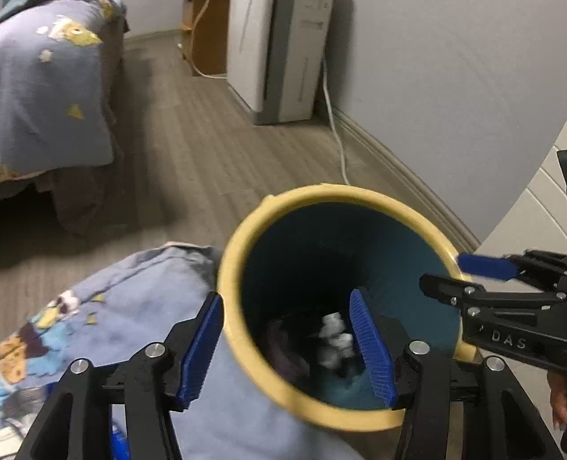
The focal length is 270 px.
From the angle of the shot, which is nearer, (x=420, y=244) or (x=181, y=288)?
(x=181, y=288)

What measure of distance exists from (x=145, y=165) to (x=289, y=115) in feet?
1.740

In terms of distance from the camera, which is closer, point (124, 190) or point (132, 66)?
point (124, 190)

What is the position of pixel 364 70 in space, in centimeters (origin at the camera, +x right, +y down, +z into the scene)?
(25.3, -50.3, 73.0)

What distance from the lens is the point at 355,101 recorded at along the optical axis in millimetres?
819

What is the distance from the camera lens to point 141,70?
4.351 feet

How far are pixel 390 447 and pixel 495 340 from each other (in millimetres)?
394

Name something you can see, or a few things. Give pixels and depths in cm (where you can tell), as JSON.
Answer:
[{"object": "bed", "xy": [16, 84]}, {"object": "white appliance", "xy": [279, 45], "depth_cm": 71.2}]

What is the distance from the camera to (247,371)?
0.573 feet

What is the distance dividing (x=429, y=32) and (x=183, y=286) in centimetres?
74.6

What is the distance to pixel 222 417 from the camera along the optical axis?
0.169m

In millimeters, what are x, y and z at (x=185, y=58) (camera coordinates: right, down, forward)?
(-625, -1083, 1405)

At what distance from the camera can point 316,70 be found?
2.743 feet

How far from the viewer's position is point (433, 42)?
0.483 meters

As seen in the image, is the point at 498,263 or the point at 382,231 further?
the point at 382,231

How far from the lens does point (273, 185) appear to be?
0.715 meters

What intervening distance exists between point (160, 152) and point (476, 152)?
0.873 meters

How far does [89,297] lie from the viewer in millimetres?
211
